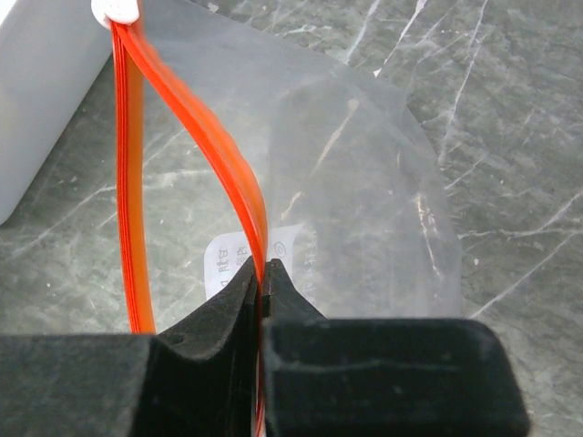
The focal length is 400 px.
Distance of the point at (514, 177) from the lens? Measure in cm. Answer: 35.3 centimetres
Give me the depth of the point at (484, 261). Measure in cm. Answer: 34.2 centimetres
Figure out the depth difference between the point at (339, 154) and the closer point at (1, 44)
Measure in cm. Answer: 11.9 centimetres
Is the point at (571, 330) nearer the camera than the point at (216, 48), or is it the reverse? Answer: The point at (571, 330)
What's the camera's distance to the point at (484, 276)? Measure in cm. Answer: 34.0 centimetres
